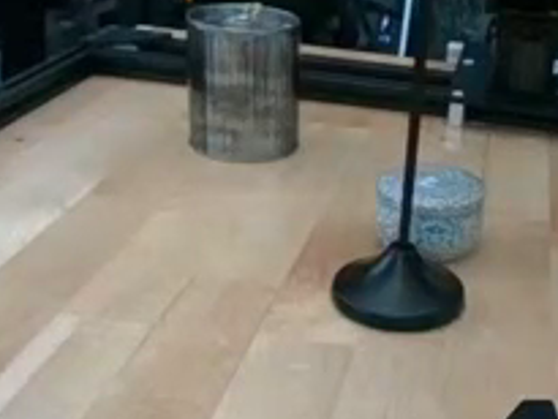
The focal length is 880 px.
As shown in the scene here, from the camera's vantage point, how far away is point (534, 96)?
0.726 meters

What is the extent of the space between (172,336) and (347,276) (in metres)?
0.097

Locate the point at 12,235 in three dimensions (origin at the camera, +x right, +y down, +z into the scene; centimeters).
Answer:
(-14.2, 1.6, 52.4)

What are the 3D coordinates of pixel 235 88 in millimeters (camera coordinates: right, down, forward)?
(-26, -81, 623)

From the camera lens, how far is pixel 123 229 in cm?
53.4

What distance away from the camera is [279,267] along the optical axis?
1.619 feet

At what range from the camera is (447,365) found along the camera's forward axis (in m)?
0.404

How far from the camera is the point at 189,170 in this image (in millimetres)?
621

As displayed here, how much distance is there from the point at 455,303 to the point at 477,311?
0.046ft

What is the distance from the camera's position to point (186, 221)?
21.56 inches

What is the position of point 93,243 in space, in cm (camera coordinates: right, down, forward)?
(-9.8, 2.0, 51.9)

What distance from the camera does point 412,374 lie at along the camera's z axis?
15.64 inches

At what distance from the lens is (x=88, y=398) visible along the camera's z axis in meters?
0.385

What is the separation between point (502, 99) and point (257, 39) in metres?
0.230

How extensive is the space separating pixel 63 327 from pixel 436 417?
181mm

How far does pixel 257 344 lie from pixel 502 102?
0.393m

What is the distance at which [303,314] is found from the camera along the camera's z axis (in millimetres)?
447
